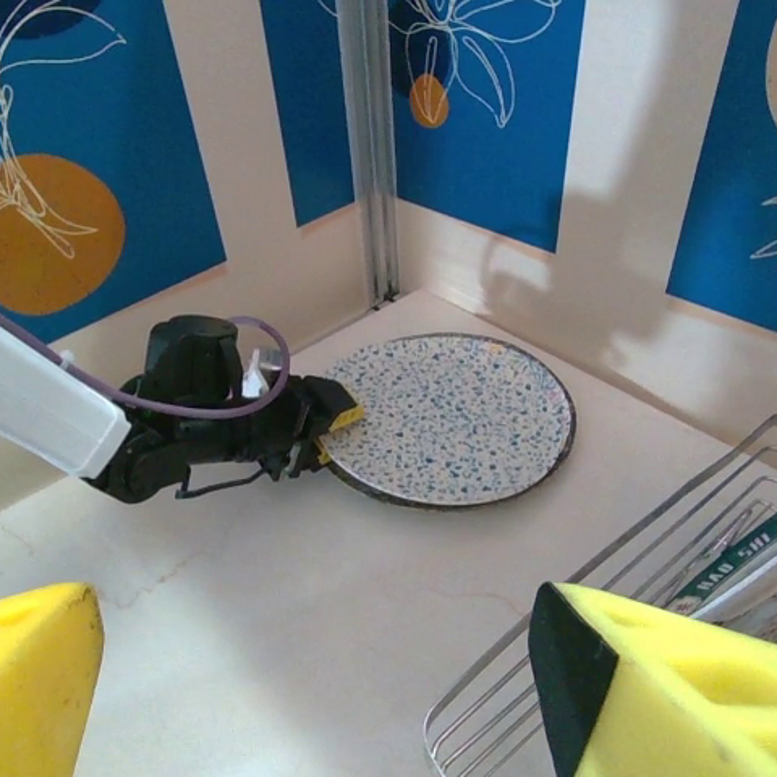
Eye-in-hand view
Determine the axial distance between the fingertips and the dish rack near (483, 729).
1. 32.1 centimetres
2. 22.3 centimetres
2

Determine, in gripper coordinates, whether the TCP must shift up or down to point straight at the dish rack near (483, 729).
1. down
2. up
1

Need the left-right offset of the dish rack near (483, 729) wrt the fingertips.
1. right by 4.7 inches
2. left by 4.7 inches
1

